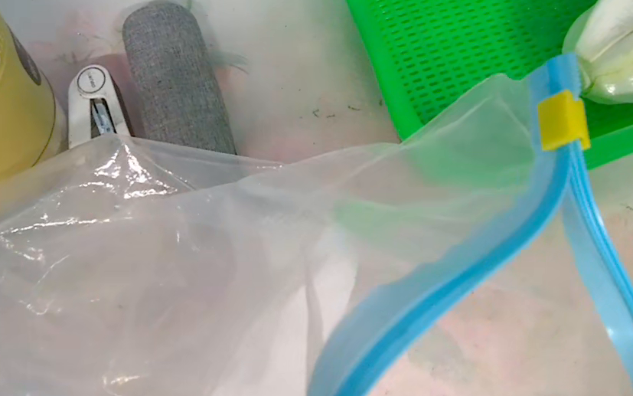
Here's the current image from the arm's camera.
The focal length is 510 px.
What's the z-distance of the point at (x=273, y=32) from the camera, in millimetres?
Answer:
Estimated at 424 millimetres.
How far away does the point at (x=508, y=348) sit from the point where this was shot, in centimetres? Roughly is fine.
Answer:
Maybe 36 centimetres.
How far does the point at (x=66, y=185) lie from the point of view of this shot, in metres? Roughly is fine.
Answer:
0.32 metres from the camera.
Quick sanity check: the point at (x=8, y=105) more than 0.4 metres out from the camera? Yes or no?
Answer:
no
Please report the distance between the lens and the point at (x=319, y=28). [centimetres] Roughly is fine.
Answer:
About 43 centimetres from the camera.
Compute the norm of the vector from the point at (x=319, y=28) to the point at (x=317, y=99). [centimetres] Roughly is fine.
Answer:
Approximately 6 centimetres.
